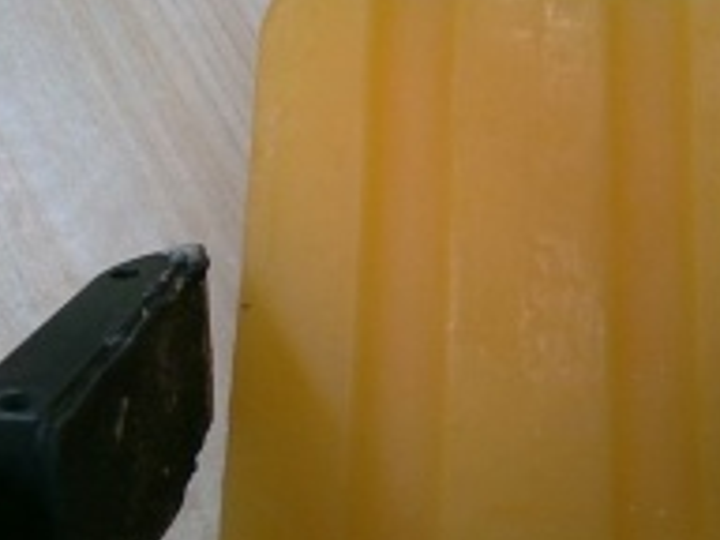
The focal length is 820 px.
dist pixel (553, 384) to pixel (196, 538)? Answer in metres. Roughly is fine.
0.06 metres

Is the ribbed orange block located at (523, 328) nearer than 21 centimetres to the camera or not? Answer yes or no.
Yes

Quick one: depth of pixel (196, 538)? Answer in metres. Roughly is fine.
0.13 metres

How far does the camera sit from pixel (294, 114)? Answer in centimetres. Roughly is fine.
11 centimetres

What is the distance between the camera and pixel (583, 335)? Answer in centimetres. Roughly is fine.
10 centimetres

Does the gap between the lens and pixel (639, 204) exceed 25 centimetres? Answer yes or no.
No

